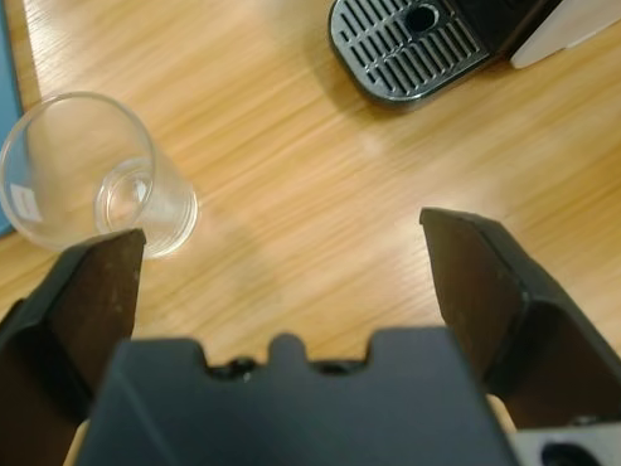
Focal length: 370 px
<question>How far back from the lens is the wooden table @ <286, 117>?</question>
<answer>253 mm</answer>
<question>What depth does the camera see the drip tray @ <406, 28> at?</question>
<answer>237 mm</answer>
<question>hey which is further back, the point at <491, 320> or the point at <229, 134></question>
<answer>the point at <229, 134></answer>
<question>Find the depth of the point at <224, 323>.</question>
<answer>232 mm</answer>
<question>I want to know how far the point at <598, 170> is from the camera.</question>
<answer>254 mm</answer>
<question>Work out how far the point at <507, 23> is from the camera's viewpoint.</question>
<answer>214 mm</answer>
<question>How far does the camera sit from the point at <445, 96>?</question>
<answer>258 mm</answer>
